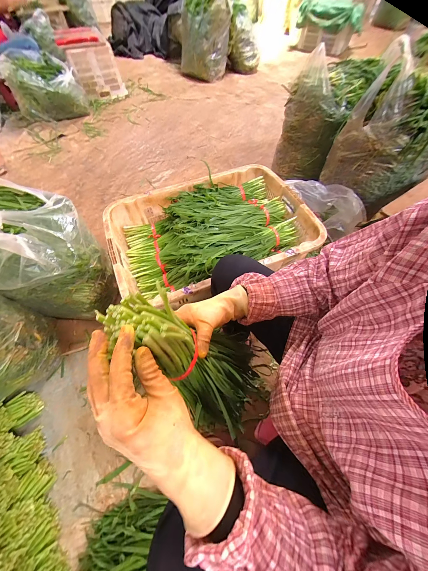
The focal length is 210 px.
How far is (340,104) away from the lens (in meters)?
0.93

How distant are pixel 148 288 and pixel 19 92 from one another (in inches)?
77.57

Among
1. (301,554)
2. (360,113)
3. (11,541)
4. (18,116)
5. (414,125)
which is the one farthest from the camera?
(18,116)

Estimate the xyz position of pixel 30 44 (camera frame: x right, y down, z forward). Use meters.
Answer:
(-1.334, -1.752, 1.509)

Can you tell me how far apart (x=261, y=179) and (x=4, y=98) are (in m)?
2.48

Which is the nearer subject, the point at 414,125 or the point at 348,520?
the point at 348,520

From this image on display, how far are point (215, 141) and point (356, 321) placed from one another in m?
1.71

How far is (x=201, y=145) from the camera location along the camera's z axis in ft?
5.04

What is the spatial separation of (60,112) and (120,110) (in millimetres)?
483

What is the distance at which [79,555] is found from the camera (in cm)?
56.3

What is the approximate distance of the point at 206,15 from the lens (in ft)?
5.69

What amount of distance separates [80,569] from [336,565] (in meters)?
0.76

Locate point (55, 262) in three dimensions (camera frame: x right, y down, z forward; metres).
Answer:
(-0.490, -0.071, 0.643)

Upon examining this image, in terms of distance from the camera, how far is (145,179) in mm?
1381

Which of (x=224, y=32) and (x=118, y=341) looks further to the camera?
(x=224, y=32)

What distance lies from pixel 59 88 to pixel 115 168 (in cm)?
81.1

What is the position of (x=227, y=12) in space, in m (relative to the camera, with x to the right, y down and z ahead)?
(0.112, -2.339, 1.780)

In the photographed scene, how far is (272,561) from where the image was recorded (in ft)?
0.60

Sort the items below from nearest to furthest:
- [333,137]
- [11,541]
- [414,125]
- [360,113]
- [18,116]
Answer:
[11,541] → [414,125] → [360,113] → [333,137] → [18,116]

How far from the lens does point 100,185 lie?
1342mm

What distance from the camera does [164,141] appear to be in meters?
1.60

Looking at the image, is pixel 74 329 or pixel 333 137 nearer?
pixel 74 329

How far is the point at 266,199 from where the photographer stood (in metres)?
0.85
